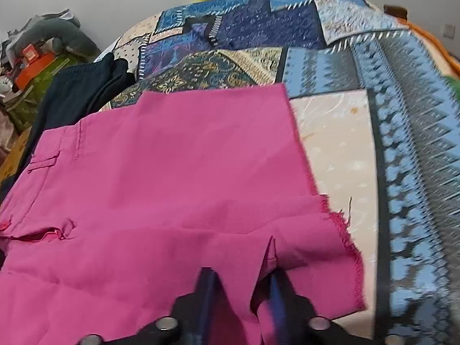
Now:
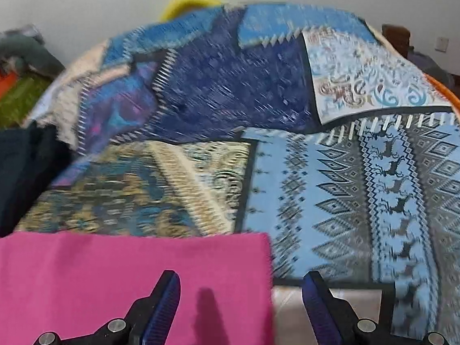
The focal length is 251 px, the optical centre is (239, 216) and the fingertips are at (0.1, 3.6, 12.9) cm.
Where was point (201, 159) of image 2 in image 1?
[254, 53]
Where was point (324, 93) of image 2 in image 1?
[328, 29]
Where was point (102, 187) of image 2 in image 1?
[188, 67]
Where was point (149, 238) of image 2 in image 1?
[223, 84]
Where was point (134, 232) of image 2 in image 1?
[211, 84]
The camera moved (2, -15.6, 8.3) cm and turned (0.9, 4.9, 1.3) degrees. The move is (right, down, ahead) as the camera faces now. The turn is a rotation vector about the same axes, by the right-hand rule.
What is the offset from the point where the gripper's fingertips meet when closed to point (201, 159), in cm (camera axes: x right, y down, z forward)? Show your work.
In image 1: (254, 53)
Lens distortion: too large to triangulate
Estimated depth ≈ 18.8 cm
Right of the camera ≈ -3.0 cm
Down from the camera ≈ -4.3 cm
Offset = (right, down, depth) - fingertips = (-3.0, -4.3, 18.8) - (0.1, 3.6, 12.9) = (-3.1, -7.9, 5.9) cm
Would the fingertips close on that exact spot? no
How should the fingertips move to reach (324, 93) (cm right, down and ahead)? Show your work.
In image 1: (328, 29)
Lens distortion: too large to triangulate
Estimated depth ≈ 20.8 cm
Right of the camera ≈ 8.0 cm
Down from the camera ≈ -11.6 cm
Offset = (right, down, depth) - fingertips = (8.0, -11.6, 20.8) - (0.1, 3.6, 12.9) = (7.9, -15.2, 7.9) cm
Would the fingertips close on that exact spot? no
